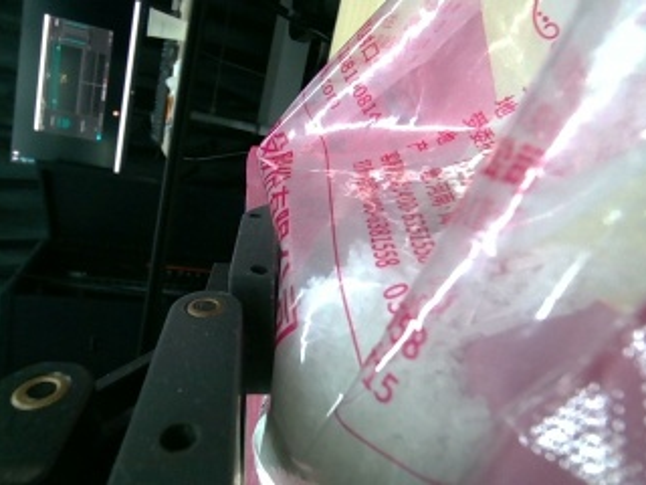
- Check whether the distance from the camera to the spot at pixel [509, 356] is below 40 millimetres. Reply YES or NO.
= NO
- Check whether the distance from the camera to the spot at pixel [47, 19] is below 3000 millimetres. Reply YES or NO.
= YES
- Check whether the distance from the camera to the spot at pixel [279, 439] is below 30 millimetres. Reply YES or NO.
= NO
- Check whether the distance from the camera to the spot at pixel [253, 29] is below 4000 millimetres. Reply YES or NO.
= YES
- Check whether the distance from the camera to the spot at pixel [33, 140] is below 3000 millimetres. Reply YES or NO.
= YES
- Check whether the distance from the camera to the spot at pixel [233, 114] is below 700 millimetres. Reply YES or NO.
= NO
